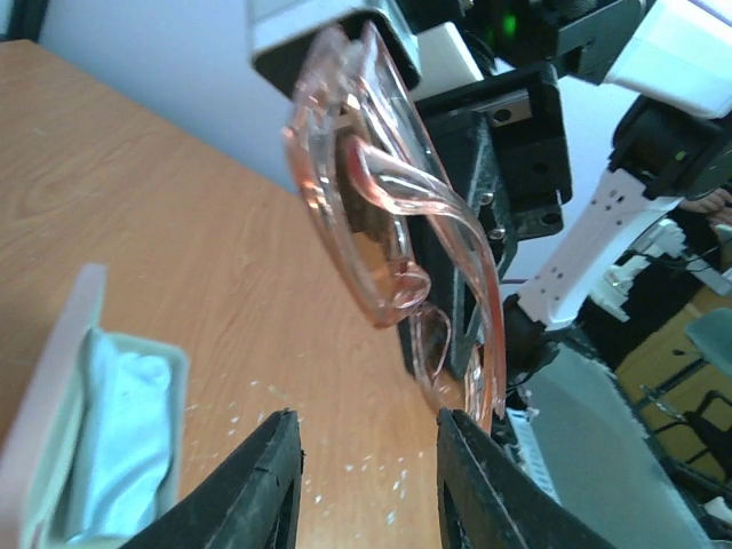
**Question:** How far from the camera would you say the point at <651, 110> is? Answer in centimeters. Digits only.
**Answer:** 40.7

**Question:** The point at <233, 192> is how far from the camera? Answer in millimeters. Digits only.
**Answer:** 640

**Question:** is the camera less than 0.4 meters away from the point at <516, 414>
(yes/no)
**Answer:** no

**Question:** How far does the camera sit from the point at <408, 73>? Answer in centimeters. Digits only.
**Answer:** 13.6

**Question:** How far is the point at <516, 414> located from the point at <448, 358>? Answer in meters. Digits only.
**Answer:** 0.560

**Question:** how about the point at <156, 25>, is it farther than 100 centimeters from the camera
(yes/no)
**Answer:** no

